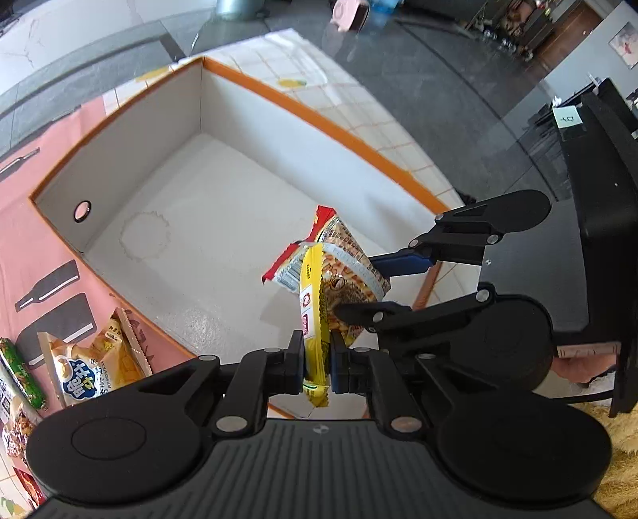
camera-to-yellow foil packet at (313, 304) distance	123 mm
closest between pixel (443, 360) and pixel (146, 243)	pixel (443, 360)
pixel (194, 202) camera distance	288 mm
pixel (350, 46) range from camera	1213 mm
spatial distance the yellow foil packet at (313, 304) to pixel (146, 243)	219 mm
pixel (273, 133) depth value	286 mm
pixel (210, 256) depth value	276 mm
camera depth of pixel (113, 217)	254 mm
